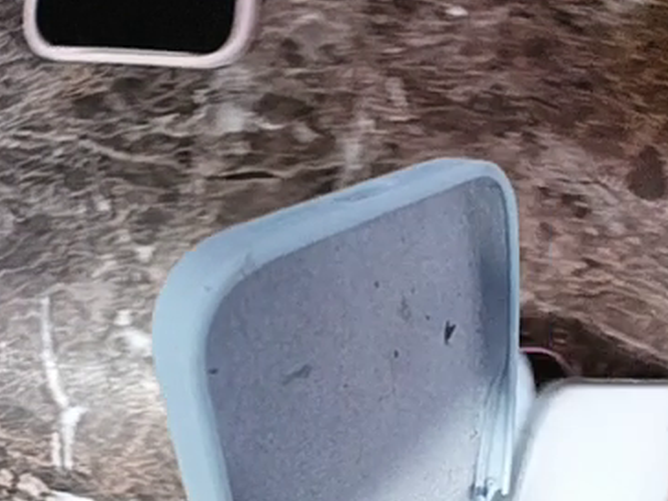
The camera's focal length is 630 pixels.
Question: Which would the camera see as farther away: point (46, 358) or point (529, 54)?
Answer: Point (46, 358)

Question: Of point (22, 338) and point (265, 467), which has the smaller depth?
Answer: Point (265, 467)

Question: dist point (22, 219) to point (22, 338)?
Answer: 1.8 inches

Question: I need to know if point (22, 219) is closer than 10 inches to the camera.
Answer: Yep

